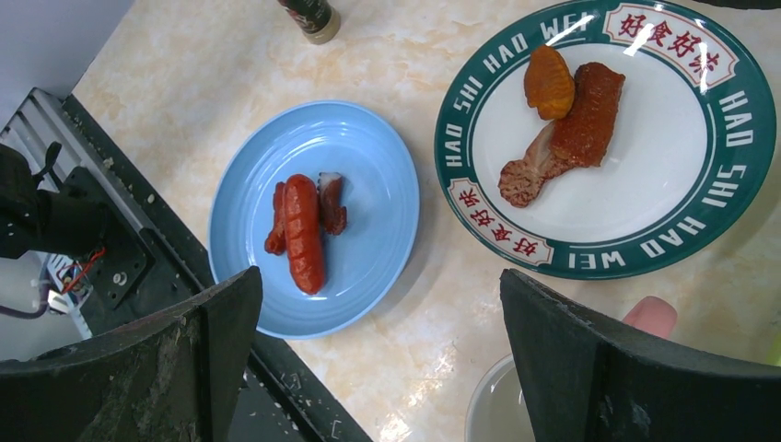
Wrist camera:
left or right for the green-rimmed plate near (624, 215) The answer is right.
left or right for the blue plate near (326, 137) The answer is left.
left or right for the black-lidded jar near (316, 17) The answer is left.
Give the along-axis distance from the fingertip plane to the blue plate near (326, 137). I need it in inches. Roughly 8.1 in ahead of the tips.
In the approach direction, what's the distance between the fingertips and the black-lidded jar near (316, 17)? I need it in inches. 12.0 in or so.
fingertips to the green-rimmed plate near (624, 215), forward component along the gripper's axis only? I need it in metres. Approx. 0.087 m.
